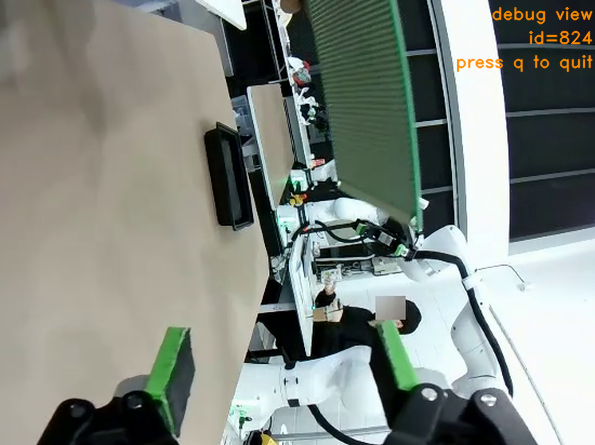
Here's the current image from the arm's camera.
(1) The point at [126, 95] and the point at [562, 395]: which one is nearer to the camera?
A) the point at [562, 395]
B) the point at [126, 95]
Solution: B) the point at [126, 95]
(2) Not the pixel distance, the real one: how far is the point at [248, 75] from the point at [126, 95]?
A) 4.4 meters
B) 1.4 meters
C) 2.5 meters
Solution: A) 4.4 meters
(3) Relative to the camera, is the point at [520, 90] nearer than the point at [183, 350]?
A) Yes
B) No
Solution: B) No
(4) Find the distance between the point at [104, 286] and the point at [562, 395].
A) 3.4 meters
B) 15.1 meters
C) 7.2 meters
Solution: A) 3.4 meters
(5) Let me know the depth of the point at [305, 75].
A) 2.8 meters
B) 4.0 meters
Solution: B) 4.0 meters
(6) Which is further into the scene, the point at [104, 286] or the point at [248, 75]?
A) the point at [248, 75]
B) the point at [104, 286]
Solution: A) the point at [248, 75]
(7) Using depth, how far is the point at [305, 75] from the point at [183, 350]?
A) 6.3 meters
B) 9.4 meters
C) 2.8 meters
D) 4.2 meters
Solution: D) 4.2 meters
